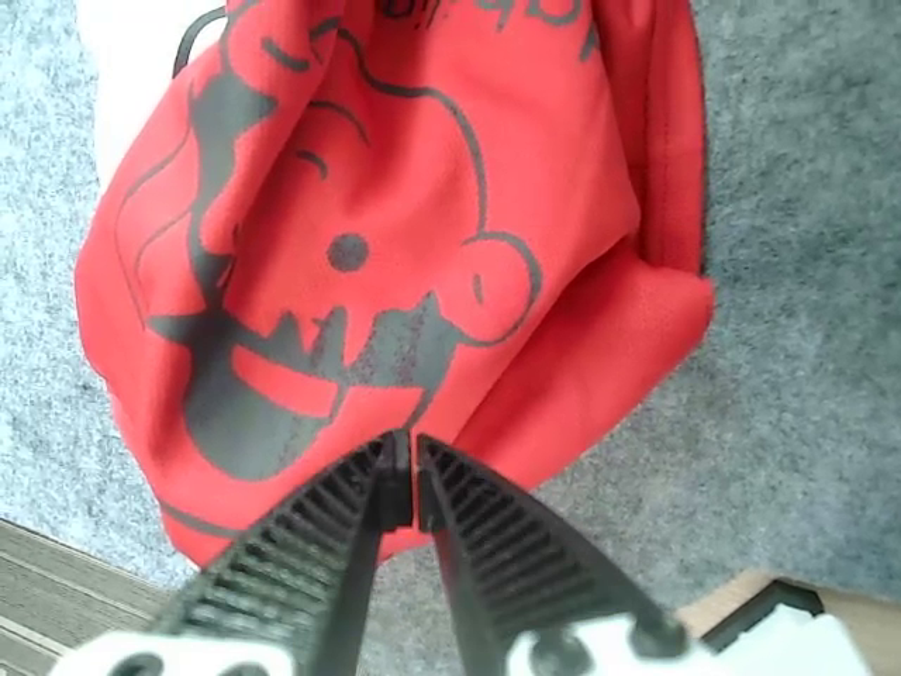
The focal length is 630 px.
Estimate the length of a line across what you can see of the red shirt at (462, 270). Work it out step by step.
True size ≈ 19.3 cm
Edges: (76, 289), (699, 259)
Size in pixels = √((699 - 76)² + (289 - 259)²) = 624 px
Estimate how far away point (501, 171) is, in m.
0.151
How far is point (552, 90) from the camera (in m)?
0.153
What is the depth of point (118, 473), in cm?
27.8
